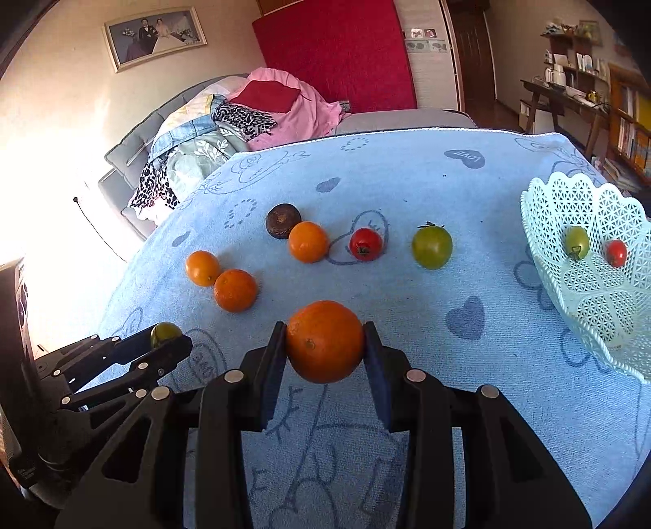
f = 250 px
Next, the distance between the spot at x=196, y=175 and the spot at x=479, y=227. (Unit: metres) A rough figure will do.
1.01m

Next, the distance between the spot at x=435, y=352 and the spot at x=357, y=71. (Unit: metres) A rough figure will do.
3.13m

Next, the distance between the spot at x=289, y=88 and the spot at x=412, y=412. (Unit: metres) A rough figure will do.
2.10m

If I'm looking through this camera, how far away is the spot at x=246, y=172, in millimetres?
446mm

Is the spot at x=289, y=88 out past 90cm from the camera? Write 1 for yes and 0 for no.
1

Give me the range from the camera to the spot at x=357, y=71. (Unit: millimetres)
2226mm

